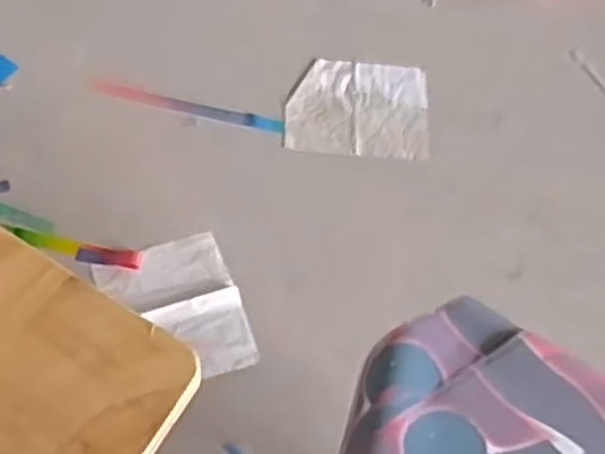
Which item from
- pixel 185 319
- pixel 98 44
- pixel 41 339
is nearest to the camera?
pixel 41 339

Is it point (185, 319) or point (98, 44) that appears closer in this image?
point (185, 319)

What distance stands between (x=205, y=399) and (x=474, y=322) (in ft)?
1.477

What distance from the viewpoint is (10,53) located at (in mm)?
1132

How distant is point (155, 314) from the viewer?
995 mm

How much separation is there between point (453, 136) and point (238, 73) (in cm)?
30.0

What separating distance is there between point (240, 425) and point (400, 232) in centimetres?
31.5

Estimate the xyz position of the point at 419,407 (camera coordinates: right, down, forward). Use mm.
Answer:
(74, 116, 576)

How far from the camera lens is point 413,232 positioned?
1098 mm

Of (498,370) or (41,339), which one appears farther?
(498,370)

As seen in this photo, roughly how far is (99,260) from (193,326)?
0.143 metres

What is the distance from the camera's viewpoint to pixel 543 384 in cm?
59.8

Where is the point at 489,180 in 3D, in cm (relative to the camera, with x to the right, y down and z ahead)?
(23.8, -6.2, 114.6)

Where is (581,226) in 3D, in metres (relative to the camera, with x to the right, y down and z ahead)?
(0.346, -0.003, 1.131)

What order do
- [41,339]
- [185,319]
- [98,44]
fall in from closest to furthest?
[41,339] < [185,319] < [98,44]

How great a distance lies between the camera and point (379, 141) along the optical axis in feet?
3.797

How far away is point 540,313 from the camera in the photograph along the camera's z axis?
105.2 centimetres

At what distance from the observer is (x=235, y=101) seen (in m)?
1.146

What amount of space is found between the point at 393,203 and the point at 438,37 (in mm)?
296

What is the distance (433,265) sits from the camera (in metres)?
1.076

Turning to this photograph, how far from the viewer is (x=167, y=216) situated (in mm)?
1072

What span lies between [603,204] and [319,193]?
36.4cm
